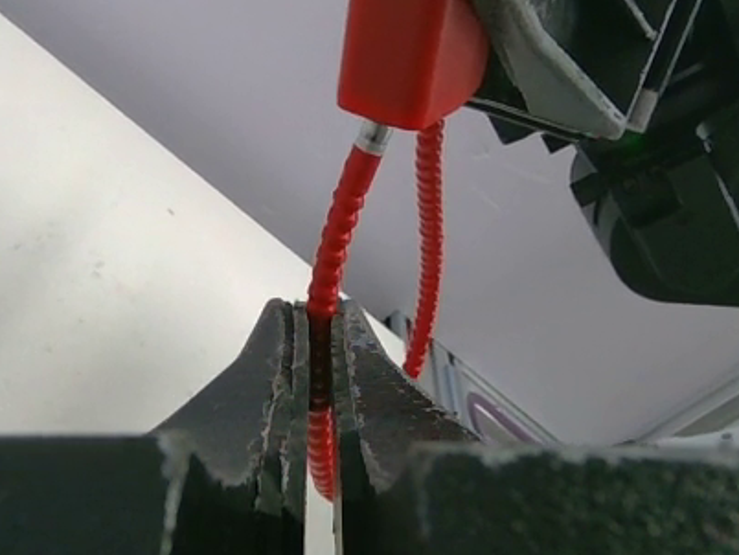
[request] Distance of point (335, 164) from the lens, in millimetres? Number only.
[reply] 619
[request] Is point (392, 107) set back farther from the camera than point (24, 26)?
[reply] No.
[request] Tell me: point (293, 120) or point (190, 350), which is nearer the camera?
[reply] point (190, 350)
